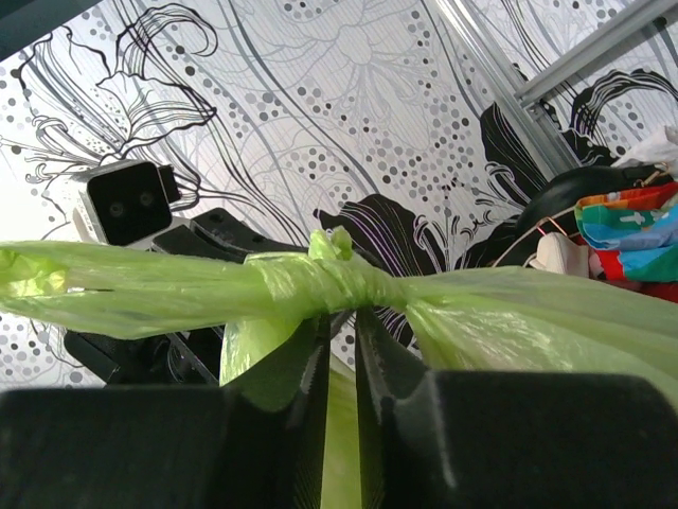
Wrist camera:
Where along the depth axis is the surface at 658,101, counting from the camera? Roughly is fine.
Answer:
approx. 21 inches
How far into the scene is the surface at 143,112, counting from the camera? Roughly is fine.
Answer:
approx. 26 inches
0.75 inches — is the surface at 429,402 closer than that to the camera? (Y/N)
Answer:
N
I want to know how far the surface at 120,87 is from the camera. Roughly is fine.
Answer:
approx. 26 inches
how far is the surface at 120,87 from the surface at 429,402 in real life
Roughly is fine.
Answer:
approx. 30 inches
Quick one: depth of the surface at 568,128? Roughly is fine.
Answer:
approx. 27 inches
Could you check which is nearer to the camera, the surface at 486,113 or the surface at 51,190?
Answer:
the surface at 51,190
